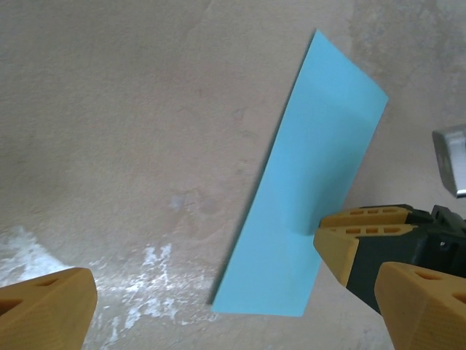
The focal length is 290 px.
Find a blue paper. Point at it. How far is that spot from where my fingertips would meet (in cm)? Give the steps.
Where the fingertips would meet: pixel (232, 276), depth ≈ 9.4 cm
Blue paper: pixel (333, 111), depth ≈ 21.5 cm
Ahead = object depth - fingertip depth = 21.5 - 9.4 = 12.1 cm
Right of the fingertips ≈ 7.8 cm
Down from the fingertips ≈ -8.1 cm
Distance = sqrt(ahead^2 + right^2 + down^2) = sqrt(12.1^2 + 7.8^2 + (-8.1)^2) = 16.5 cm
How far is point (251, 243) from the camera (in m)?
0.193
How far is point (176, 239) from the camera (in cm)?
16.0
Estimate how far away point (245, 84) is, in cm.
16.7
